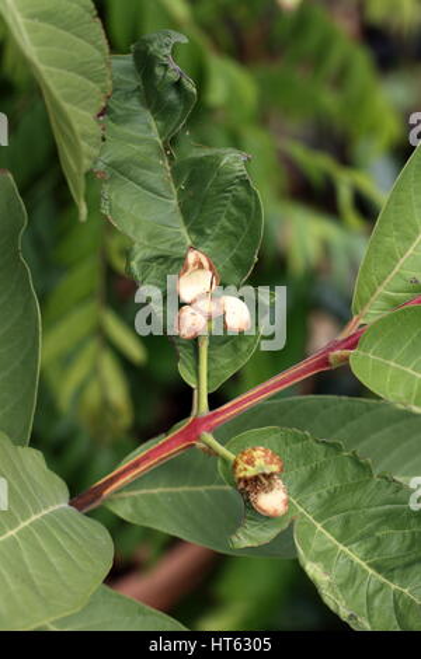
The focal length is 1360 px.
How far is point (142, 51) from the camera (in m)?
0.363
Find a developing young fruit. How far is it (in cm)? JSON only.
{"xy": [261, 480], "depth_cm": 35.2}
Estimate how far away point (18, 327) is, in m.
0.397
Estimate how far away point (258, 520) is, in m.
0.356
